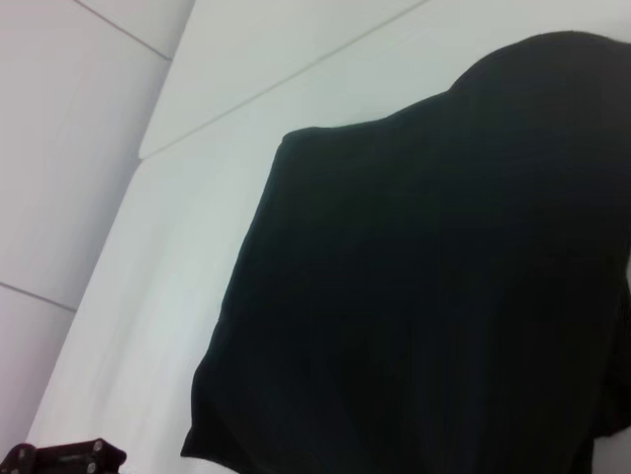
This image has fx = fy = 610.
How far off is pixel [144, 218] from whoever took this picture?
A. 0.720 meters
B. 0.155 meters
C. 0.072 meters
D. 0.335 meters
A. 0.720 meters
please estimate depth for pixel [213, 268]
A. 1.391 meters
B. 0.847 meters
C. 0.314 meters
D. 0.516 meters
D. 0.516 meters
In terms of distance to the camera, which is greater: pixel [578, 21] or pixel [34, 335]?
A. pixel [34, 335]
B. pixel [578, 21]
A. pixel [34, 335]
